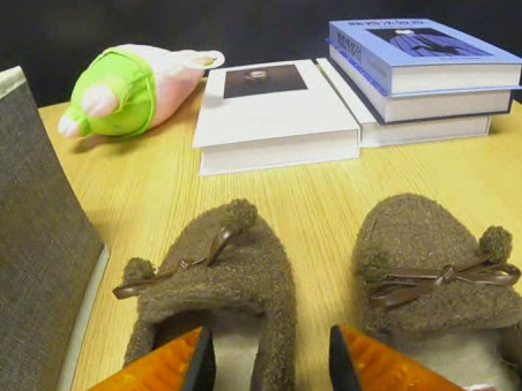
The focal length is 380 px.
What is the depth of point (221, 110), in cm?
42.5
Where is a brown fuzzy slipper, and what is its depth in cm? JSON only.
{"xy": [439, 298], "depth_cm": 13.2}
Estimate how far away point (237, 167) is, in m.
0.372
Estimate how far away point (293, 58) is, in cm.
71.7
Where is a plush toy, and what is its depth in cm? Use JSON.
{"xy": [136, 84], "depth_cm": 38.8}
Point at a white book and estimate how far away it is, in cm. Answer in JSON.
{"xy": [275, 122], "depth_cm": 38.0}
